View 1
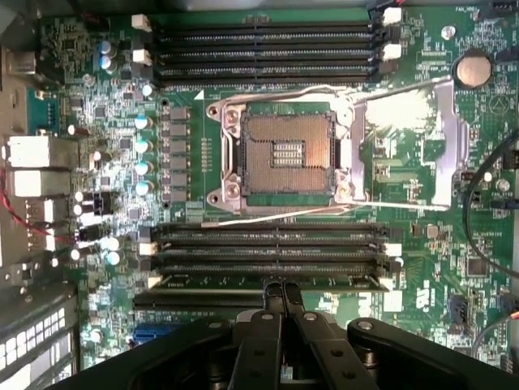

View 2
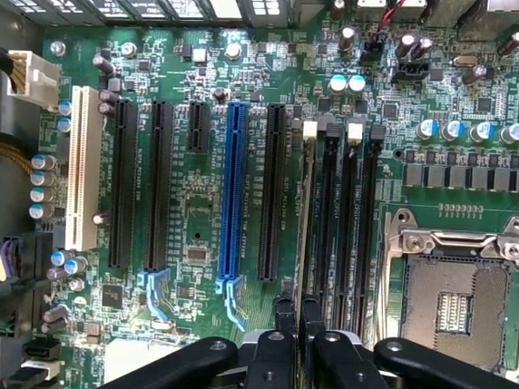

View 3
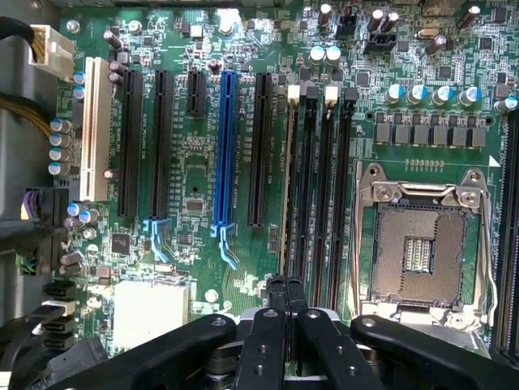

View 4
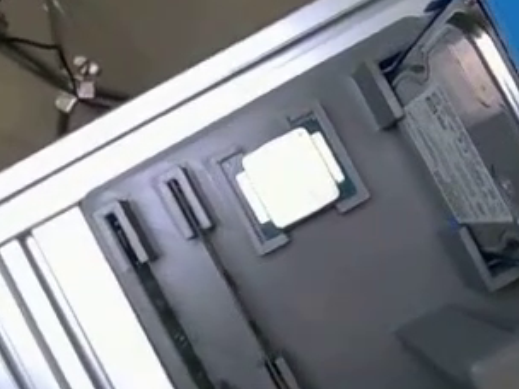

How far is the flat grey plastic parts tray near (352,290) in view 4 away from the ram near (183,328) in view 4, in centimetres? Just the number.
9.2
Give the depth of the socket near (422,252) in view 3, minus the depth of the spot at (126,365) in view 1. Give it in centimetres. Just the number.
10.6
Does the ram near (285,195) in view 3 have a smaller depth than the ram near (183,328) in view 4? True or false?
true
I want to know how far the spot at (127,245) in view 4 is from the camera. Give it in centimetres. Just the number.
33.3
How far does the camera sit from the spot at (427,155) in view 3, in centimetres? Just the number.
18.3
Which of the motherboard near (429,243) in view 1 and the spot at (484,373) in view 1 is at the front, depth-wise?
spot at (484,373) in view 1
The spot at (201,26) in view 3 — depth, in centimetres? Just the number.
19.5
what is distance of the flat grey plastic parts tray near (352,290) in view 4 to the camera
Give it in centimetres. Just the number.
35.4
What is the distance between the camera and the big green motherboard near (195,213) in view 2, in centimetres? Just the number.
19.4
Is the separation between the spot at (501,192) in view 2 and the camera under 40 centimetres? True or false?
true
